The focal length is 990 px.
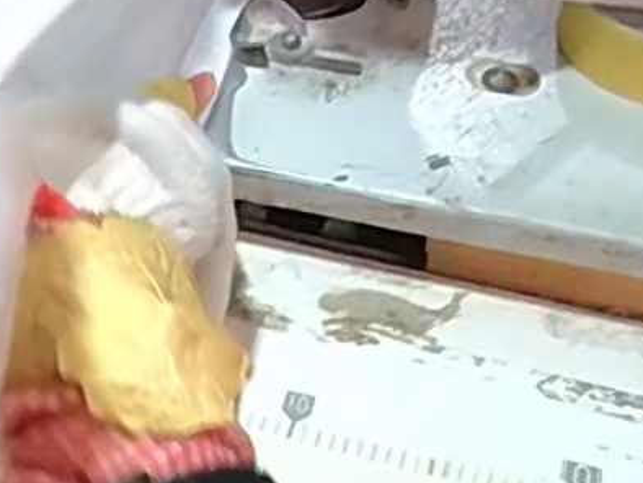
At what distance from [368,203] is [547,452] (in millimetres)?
107

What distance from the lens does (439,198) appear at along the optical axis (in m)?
0.352

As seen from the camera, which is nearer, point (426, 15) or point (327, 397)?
point (327, 397)

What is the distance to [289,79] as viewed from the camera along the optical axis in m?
0.387

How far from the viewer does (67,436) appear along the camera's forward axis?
0.202 meters

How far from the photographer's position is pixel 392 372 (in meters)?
0.369

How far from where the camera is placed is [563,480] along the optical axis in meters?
0.346

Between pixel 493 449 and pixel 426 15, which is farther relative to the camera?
pixel 426 15

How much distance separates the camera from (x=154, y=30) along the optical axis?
0.411 m

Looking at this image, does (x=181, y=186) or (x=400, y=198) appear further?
(x=400, y=198)

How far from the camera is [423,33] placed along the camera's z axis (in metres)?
0.400

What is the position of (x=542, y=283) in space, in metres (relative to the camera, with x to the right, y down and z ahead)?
(0.086, 0.016, 0.389)

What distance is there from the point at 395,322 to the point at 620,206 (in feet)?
0.307

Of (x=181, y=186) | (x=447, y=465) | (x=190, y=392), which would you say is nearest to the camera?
(x=190, y=392)

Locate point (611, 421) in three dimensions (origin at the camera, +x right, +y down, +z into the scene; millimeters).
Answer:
(103, 64, 359)

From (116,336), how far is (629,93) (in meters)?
0.244

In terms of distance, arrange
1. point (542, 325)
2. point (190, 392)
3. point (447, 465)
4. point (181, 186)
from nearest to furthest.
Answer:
point (190, 392) < point (181, 186) < point (447, 465) < point (542, 325)

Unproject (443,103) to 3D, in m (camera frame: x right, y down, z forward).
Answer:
(0.047, -0.053, 0.381)

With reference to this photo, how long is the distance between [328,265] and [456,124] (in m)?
0.075

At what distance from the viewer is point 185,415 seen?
211mm

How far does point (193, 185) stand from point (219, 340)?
58 mm

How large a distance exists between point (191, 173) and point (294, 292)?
0.399ft

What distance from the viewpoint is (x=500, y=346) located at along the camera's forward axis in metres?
0.376
